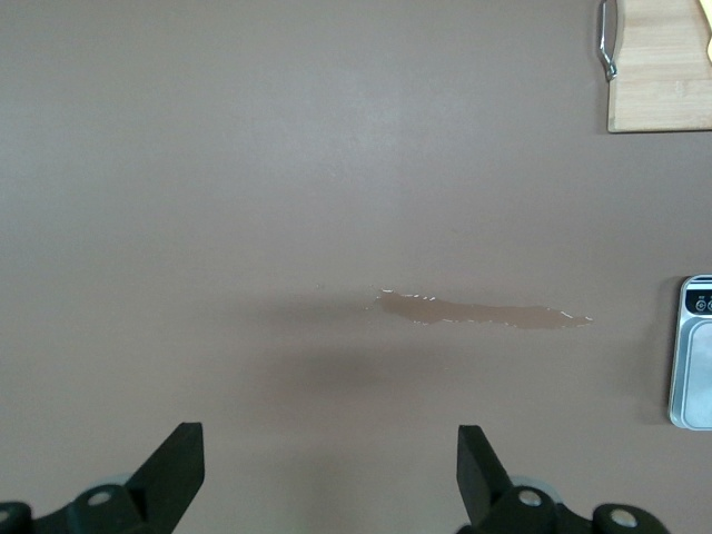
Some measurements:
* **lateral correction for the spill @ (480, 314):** right: 6.5 inches
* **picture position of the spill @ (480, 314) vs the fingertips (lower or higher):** higher
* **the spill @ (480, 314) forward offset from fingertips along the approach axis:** 15.6 inches
